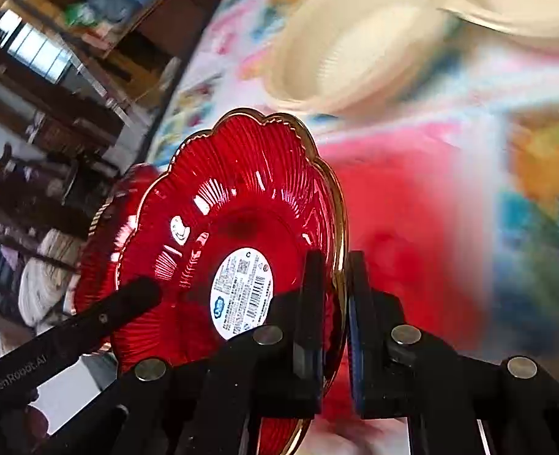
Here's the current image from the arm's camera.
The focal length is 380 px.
How far does the camera sit from the point at (403, 95)? -> In camera coordinates, the point at (403, 95) has a depth of 8.9 inches.
distance from camera to the point at (430, 241)? -> The camera sees the point at (430, 241) at a depth of 7.1 inches.
Find the depth of the point at (414, 209). -> The camera sees the point at (414, 209) at a depth of 7.6 inches.
How far off is the point at (76, 21) from whoever took this picture? -> The distance between the lens and the point at (76, 21) is 65.9 inches.
Distance between the point at (414, 209) and the point at (403, 95) please -> The straight-line distance between the point at (414, 209) and the point at (403, 95) is 3.3 inches.
